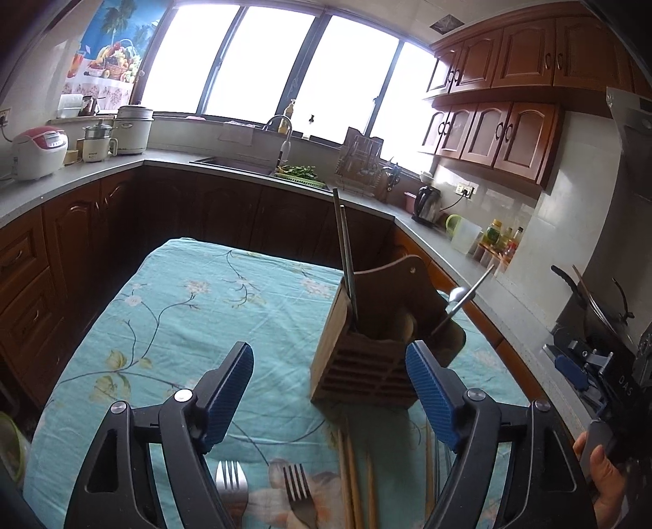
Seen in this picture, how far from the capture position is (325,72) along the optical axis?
4.439 ft

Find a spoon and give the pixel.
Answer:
(457, 294)

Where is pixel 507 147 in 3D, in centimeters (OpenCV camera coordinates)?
(82.6, -56.1, 84.3)

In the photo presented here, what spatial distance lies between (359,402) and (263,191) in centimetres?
102.4

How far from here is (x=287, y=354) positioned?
0.278 metres

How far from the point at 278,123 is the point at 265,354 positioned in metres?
1.692

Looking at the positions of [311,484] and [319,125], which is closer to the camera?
[311,484]

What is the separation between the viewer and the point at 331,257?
3.970 ft

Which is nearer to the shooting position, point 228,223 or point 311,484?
point 311,484

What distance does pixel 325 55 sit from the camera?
50.99 inches

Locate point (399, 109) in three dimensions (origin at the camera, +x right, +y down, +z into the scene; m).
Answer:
(0.498, -1.079, 1.426)

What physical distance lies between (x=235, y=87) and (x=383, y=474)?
2.100m

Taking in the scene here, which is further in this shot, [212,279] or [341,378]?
[212,279]

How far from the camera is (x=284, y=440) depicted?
18.3 centimetres

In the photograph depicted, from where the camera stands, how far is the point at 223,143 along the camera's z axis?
4.679 ft

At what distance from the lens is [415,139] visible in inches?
59.12

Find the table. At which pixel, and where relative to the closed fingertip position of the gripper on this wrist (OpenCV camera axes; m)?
[196, 309], offset (-0.156, 0.012, 0.156)

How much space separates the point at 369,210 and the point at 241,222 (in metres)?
0.583

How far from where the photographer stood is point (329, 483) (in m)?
0.155

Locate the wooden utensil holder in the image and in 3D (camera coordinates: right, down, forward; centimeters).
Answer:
(367,362), at (3.6, 7.6, 20.4)
